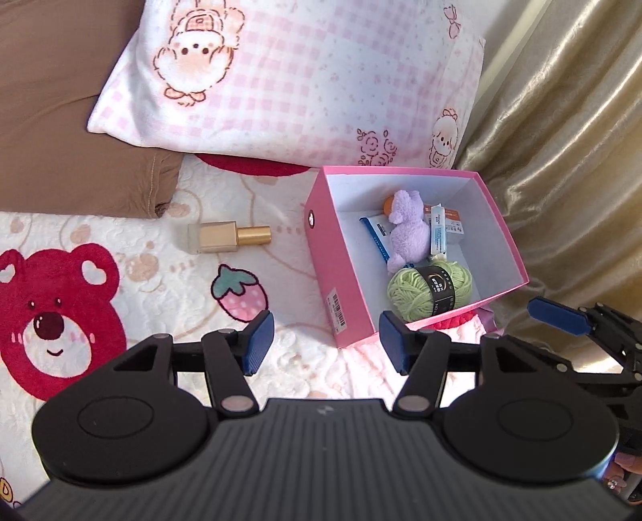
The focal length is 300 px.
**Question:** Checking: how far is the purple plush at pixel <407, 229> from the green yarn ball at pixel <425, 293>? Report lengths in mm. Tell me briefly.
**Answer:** Estimated: 94 millimeters.

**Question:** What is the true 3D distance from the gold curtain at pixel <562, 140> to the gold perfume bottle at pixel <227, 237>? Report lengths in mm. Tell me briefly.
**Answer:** I'd say 692 millimeters.

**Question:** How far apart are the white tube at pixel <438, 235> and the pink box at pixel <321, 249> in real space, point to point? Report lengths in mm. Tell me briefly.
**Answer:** Looks like 171 millimeters.

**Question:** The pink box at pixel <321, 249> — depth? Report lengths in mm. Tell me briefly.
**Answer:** 369 millimeters, roughly.

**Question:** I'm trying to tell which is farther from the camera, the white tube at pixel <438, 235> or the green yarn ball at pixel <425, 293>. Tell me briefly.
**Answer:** I think the white tube.

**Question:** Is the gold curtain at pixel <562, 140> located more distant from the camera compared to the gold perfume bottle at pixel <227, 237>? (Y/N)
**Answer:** Y

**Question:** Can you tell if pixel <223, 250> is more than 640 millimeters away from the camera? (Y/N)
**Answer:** N

